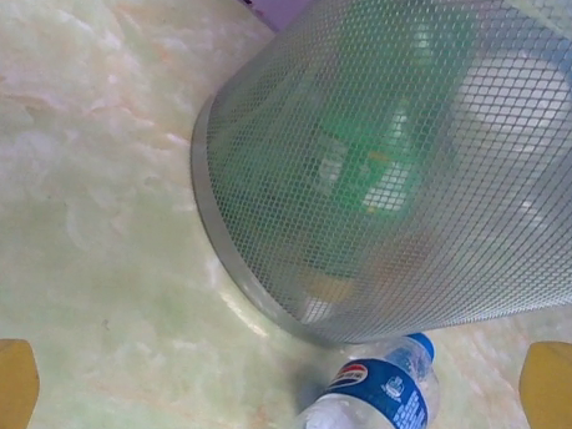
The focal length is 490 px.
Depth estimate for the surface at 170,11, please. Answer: 34.8 cm.
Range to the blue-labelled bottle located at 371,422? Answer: 25.6 cm.
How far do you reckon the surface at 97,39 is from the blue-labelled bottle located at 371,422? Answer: 26.6 cm.
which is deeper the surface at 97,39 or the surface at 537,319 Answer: The surface at 537,319.
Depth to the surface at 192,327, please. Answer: 26.1 cm.
